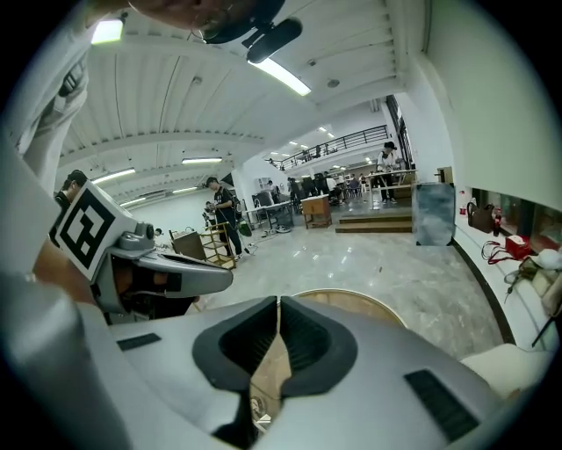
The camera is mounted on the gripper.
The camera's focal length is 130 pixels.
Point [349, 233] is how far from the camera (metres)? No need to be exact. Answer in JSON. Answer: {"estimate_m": 2.3}
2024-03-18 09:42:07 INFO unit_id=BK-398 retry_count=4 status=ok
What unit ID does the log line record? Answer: BK-398
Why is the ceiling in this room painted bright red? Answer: The ceiling isn't red; it is white.
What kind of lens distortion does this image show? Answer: Fisheye, with dark rounded corners
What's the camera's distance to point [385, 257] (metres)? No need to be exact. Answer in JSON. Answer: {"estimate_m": 1.3}
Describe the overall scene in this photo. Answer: A wide fisheye view shows a large indoor space with a shiny floor, a white ceiling and long strip lights. Dark gripper jaws fill the foreground, with a black-and-white square marker to the left. People and furniture are visible in the background.
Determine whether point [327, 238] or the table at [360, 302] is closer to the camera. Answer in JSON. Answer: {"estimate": "table at [360, 302]"}
